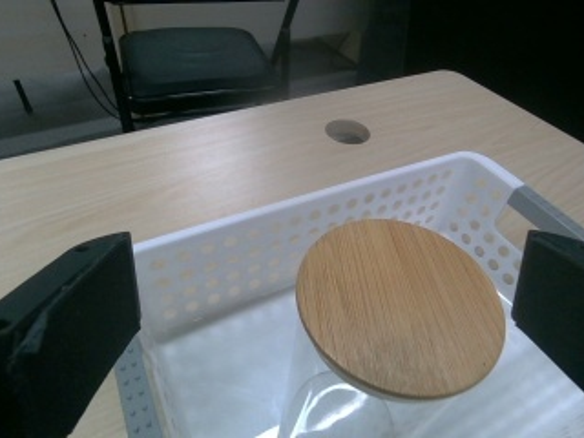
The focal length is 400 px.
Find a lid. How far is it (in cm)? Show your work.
Location: (400, 305)
Edge pixels: (298, 309), (502, 309)
Size in the image = 502 - 298 = 204 px
Physical size ~ 6.7 cm
Distance from the camera = focal length * physical size / size in the image = 400 * 6.7 / 204 = 13.1 cm
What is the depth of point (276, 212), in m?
0.233
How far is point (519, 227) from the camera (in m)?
0.347
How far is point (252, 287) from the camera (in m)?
0.263
